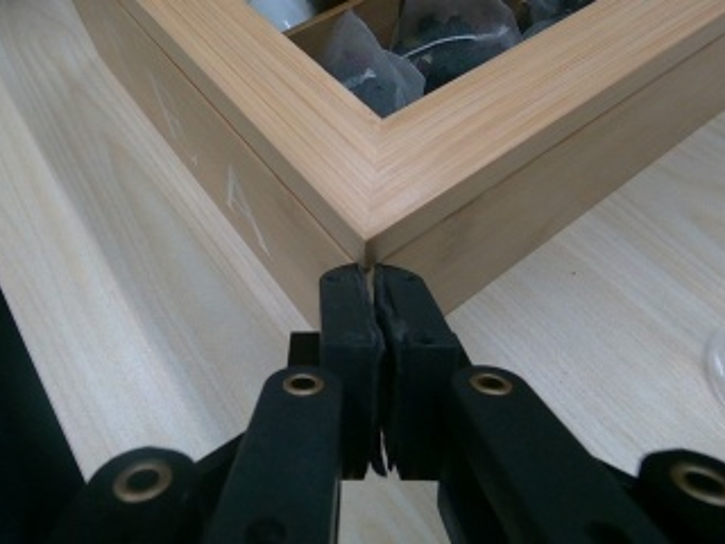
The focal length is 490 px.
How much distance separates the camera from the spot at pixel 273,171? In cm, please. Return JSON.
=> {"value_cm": 9.9}
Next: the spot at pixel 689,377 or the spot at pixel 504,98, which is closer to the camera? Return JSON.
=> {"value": "spot at pixel 504,98"}
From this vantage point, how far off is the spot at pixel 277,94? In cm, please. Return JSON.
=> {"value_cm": 11.5}
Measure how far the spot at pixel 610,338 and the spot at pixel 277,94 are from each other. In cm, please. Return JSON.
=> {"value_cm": 14.3}
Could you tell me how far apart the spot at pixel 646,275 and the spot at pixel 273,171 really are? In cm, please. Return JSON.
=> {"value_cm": 16.0}
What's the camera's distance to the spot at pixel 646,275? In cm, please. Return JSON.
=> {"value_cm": 19.6}
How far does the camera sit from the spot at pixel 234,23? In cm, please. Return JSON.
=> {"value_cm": 11.4}
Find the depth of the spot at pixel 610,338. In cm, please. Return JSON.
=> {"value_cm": 18.2}
